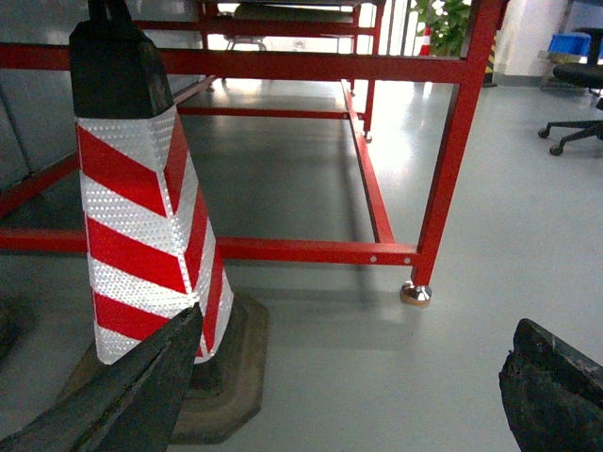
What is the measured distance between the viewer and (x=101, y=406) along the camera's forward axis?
6.7 centimetres

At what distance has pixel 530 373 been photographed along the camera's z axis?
3.47 inches

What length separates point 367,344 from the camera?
0.84 metres

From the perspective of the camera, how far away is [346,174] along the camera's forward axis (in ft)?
5.44

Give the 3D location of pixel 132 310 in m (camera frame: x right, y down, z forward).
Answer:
(-0.280, 0.120, 0.600)

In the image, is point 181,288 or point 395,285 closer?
point 181,288

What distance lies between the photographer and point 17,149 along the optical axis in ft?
4.19

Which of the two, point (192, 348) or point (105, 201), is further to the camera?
point (105, 201)

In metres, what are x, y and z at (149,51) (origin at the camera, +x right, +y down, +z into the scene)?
(-0.204, -0.235, 0.481)

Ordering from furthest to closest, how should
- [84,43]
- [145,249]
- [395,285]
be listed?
[395,285] → [145,249] → [84,43]

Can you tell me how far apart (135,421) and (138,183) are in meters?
0.49

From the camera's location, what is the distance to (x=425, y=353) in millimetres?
816

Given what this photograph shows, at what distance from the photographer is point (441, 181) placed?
2.557ft

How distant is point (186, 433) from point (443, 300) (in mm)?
657

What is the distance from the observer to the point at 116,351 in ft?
2.06

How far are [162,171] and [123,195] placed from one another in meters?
0.06

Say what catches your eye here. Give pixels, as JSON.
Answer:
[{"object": "office chair", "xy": [584, 76]}]

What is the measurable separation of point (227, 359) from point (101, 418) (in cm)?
71.0
